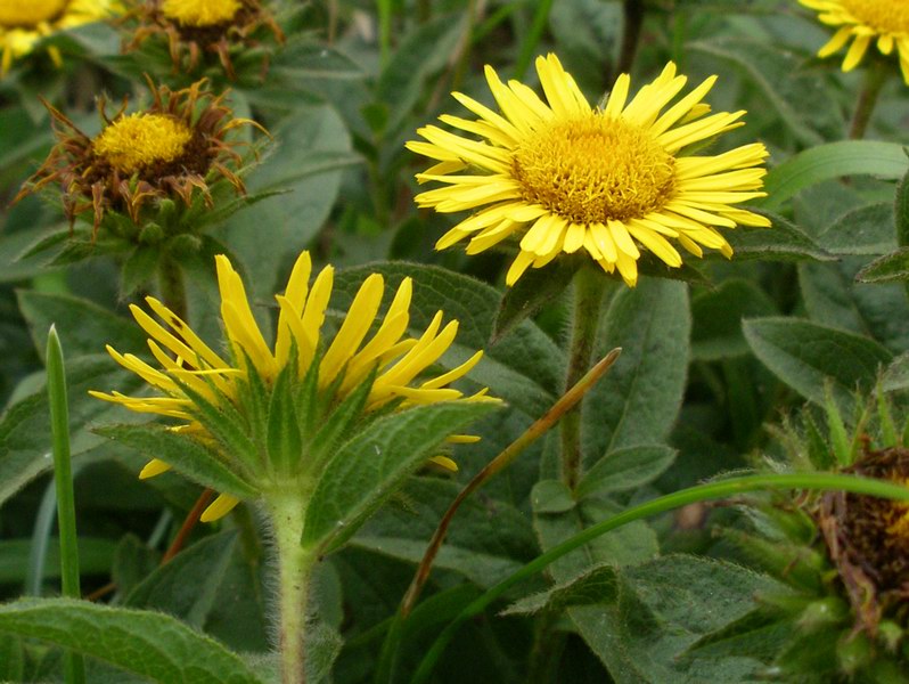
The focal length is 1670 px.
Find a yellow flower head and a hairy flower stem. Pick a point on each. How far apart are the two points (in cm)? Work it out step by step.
Yellow flower head: pixel (293, 355), depth ≈ 15.3 cm
Hairy flower stem: pixel (580, 364), depth ≈ 17.6 cm
Offset across the image ≈ 2.8 cm
Depth offset = 17.6 - 15.3 = 2.3 cm
Distance = √(offset across the image² + depth offset²) = √(2.8² + 2.3²) = 3.6 cm
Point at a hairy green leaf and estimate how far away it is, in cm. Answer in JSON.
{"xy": [378, 466], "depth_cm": 14.7}
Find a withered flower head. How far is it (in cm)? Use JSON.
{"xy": [144, 155], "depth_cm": 18.3}
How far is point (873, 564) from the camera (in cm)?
13.8
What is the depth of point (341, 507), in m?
0.15
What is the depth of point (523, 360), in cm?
18.2
